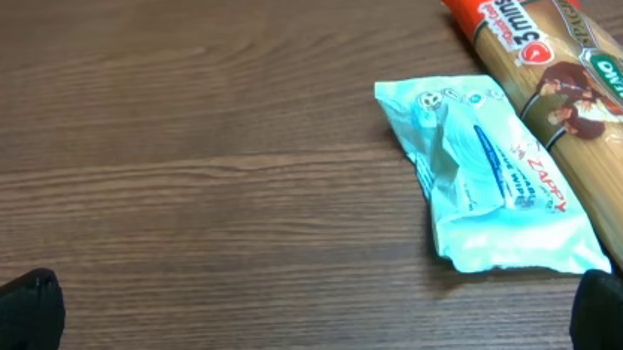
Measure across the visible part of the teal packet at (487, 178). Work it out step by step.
Real size ≈ 6.8 cm
Opposite edges: (430, 206), (546, 151)
Size in pixels = sqrt((546 - 430)^2 + (206 - 151)^2) = 128 px
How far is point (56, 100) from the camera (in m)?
0.370
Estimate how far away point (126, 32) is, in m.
0.430
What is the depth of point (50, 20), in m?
0.458
